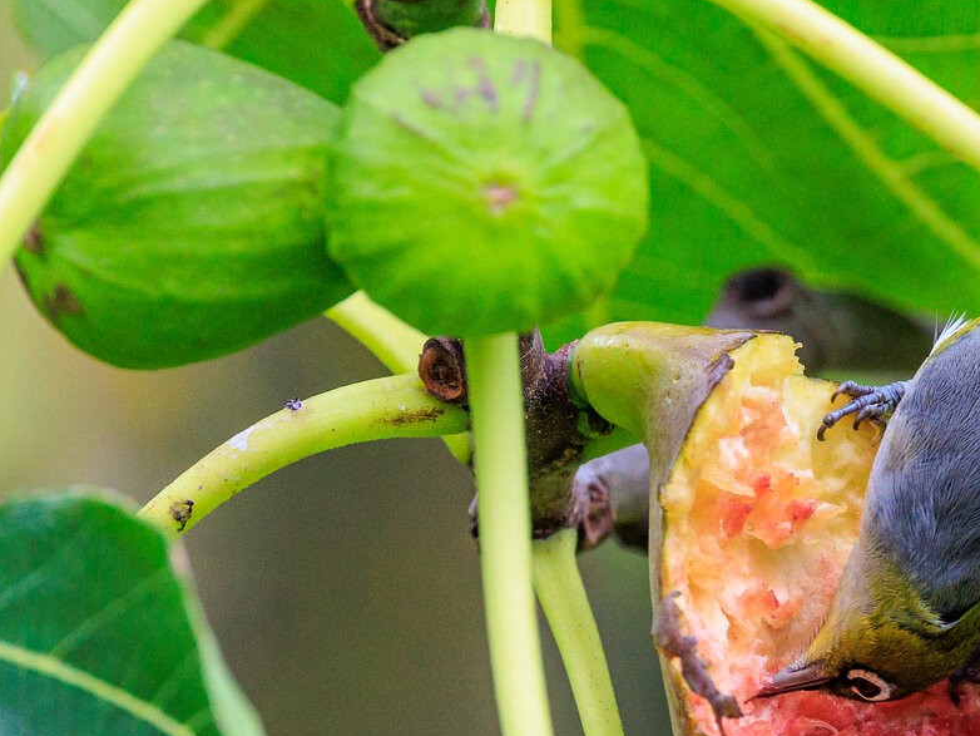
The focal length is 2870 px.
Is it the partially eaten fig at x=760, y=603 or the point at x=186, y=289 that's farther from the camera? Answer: the partially eaten fig at x=760, y=603
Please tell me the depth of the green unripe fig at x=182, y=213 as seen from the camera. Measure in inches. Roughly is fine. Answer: around 11 in
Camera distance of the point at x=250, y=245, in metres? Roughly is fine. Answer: around 0.28 m
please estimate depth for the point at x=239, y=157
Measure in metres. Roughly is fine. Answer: around 0.28 m
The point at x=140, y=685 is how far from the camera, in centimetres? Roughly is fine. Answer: around 26 cm
